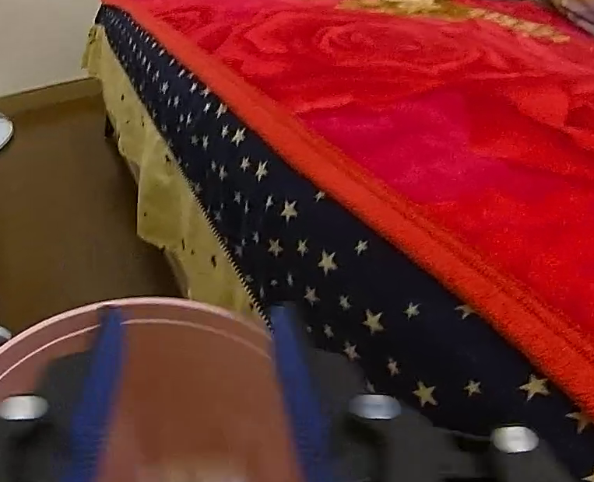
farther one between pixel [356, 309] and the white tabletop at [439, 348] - Not in frame
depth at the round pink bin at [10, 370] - 0.279 metres
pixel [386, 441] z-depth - 0.075 metres
